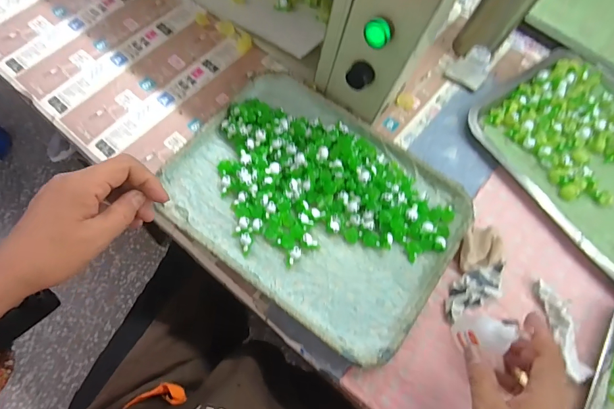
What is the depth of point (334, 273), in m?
0.442
